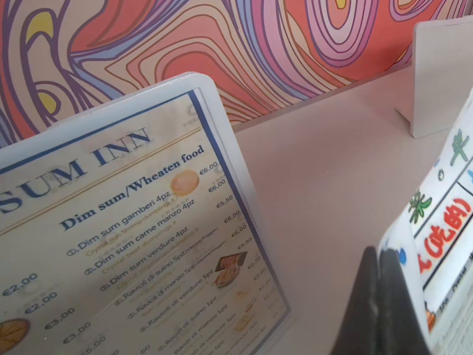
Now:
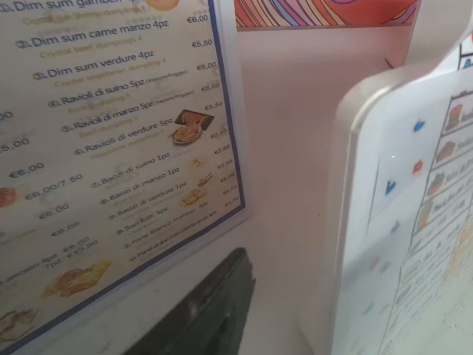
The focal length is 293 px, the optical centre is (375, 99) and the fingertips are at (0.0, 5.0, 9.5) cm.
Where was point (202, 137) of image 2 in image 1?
[240, 272]
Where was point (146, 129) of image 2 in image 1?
[193, 287]
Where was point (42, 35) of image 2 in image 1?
[102, 257]
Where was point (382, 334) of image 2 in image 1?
out of view
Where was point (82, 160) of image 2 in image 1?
[147, 334]
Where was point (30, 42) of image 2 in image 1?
[94, 266]
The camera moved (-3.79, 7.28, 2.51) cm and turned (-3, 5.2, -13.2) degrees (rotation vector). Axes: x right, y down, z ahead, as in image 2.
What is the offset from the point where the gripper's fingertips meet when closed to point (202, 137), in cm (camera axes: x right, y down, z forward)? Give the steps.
Same point in image 1: (240, 272)
Lens distortion: small, but non-square pixels can throw off triangulation
Depth by eye ~ 24.3 cm
Right of the camera ~ -14.5 cm
Down from the camera ~ 3.0 cm
From the fingertips = (right, down, depth) - fingertips = (-14.5, 3.0, 24.3) - (0.0, 5.0, 9.5) = (-14.5, -2.0, 14.8) cm
Between the fingers? no
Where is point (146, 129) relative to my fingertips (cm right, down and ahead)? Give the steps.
Same point in image 1: (193, 287)
Lens distortion: small, but non-square pixels can throw off triangulation
Depth by eye ~ 20.7 cm
Right of the camera ~ -16.3 cm
Down from the camera ~ 2.0 cm
From the fingertips = (right, down, depth) - fingertips = (-16.3, 2.0, 20.7) - (0.0, 5.0, 9.5) = (-16.3, -3.0, 11.2) cm
Between the fingers? no
